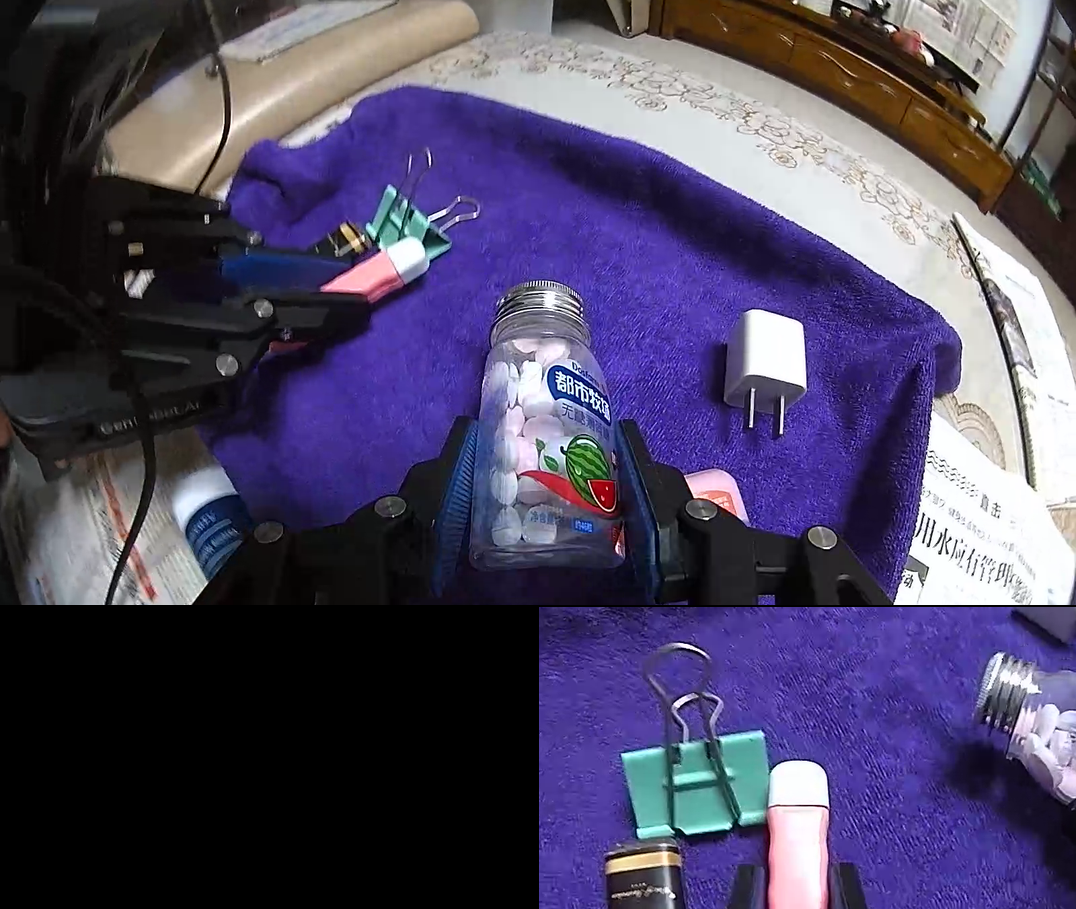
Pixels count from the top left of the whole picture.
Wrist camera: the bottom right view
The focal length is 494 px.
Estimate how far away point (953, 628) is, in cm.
18.8
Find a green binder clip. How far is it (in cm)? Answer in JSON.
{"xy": [696, 788], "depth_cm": 13.6}
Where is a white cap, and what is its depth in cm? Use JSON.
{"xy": [799, 785], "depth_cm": 13.2}
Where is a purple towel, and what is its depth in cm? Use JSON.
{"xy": [882, 616], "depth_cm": 19.2}
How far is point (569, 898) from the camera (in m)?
0.13
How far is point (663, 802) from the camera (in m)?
0.14
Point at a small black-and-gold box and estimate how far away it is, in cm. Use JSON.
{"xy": [644, 908], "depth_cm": 12.1}
